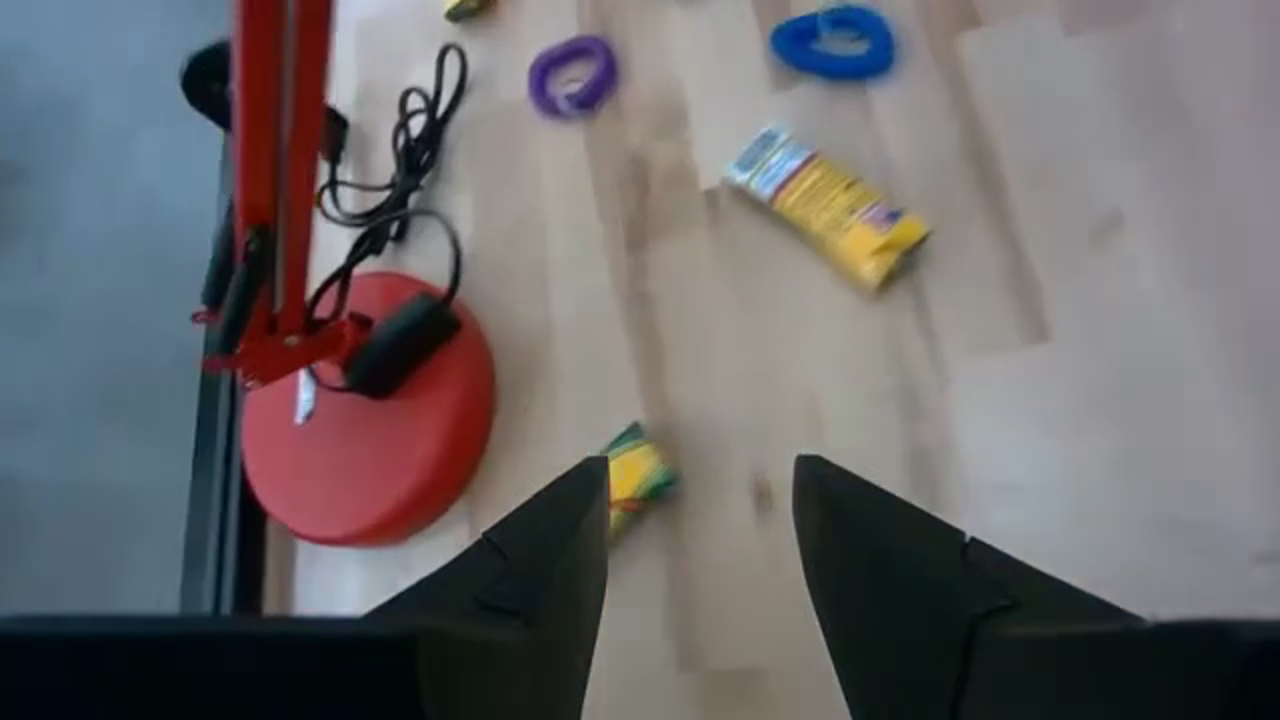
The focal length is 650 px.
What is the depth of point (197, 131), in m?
2.04
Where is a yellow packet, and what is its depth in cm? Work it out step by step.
Location: (825, 201)
Edges: (802, 233), (851, 172)
Size in the image = sqrt((851 - 802)**2 + (233 - 172)**2) = 78 px
Real size ~ 3.3 cm
Distance = focal length * real size / size in the image = 650 * 3.3 / 78 = 27.5 cm
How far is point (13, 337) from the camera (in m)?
2.08
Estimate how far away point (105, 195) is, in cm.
211.1
